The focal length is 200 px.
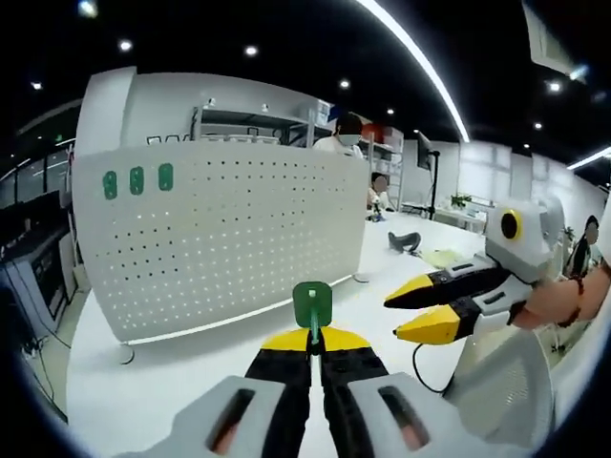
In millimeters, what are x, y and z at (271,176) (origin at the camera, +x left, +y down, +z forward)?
(77, -113, 379)

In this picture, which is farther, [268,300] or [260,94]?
[260,94]

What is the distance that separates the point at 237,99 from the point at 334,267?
9.416ft

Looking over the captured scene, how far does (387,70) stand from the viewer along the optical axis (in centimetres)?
223.1

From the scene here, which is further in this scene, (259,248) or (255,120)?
(255,120)

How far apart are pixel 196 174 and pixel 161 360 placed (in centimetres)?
35.3

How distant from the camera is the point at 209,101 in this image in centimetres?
161.5

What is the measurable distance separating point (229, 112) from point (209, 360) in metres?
2.36

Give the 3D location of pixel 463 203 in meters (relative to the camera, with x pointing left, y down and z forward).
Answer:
(-2.888, -0.568, 2.994)

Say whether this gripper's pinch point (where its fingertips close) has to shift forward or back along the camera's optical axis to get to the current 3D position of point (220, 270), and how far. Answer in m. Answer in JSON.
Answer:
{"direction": "forward", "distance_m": 0.234}

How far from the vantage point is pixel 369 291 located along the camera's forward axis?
0.56 meters

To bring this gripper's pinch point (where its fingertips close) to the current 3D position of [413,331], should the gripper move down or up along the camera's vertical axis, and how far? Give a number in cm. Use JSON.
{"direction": "down", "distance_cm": 1.9}

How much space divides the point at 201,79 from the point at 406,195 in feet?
17.45

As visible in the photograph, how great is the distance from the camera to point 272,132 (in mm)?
2807

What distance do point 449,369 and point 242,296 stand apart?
1.528 ft

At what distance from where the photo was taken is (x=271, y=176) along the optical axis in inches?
14.93

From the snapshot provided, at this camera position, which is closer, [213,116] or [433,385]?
[433,385]

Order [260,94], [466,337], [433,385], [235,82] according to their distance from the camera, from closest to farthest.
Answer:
[433,385]
[466,337]
[235,82]
[260,94]

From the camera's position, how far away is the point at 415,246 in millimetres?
865

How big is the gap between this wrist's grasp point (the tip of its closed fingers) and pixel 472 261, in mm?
172

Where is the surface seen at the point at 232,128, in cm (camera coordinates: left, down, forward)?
(109.1, -146.6, 238.4)

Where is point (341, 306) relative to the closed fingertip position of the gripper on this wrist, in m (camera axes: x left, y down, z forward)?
(-0.080, 0.137, 0.366)

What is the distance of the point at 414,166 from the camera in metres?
4.78

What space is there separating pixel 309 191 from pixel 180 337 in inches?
17.08

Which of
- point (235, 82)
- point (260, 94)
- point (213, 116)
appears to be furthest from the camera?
point (260, 94)

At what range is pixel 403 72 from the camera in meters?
2.19

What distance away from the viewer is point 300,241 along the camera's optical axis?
470 mm
